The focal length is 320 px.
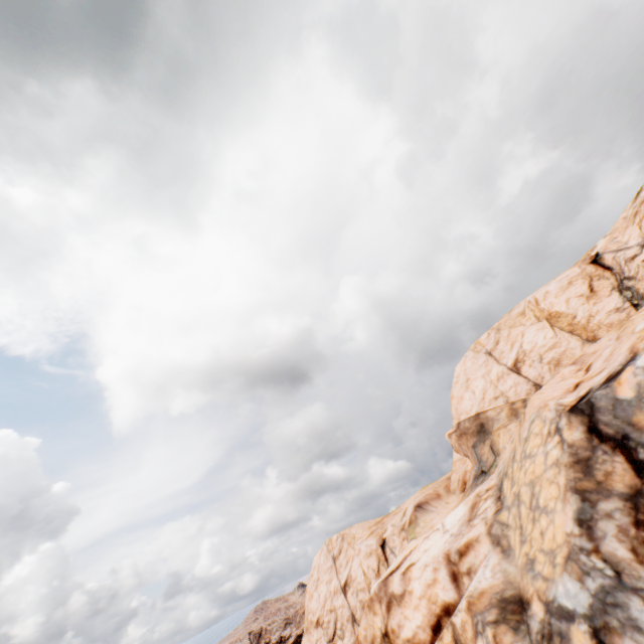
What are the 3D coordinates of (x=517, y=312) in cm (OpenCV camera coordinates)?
(2247, -110, 3697)

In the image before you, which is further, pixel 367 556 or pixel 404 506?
pixel 404 506

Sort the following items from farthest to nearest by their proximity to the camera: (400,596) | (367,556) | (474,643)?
(367,556)
(400,596)
(474,643)

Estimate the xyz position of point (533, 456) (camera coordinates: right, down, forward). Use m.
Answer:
(8.83, 5.60, 13.43)

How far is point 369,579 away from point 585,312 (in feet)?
125

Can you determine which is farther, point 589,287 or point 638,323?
point 589,287

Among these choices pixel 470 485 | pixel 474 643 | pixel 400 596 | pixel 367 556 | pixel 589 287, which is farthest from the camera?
pixel 367 556

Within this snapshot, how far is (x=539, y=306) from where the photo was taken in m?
31.5

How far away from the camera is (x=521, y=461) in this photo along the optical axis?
47.4 feet

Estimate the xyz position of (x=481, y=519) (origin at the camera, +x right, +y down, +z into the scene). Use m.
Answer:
(7.73, 9.58, 15.60)

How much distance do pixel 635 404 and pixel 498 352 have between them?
28733mm

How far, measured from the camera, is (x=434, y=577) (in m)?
15.7

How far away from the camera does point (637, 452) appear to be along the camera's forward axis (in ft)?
34.8

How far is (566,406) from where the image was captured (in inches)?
509

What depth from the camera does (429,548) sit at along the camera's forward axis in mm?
16781

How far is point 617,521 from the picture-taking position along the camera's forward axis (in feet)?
32.7

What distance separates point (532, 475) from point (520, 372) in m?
24.1

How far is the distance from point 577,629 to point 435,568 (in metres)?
7.43

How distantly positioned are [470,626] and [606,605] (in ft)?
19.8

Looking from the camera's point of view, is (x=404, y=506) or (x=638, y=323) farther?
(x=404, y=506)

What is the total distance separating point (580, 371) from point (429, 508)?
1057 inches

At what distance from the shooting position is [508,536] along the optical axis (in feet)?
45.0

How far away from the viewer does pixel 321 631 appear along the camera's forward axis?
45.5 m
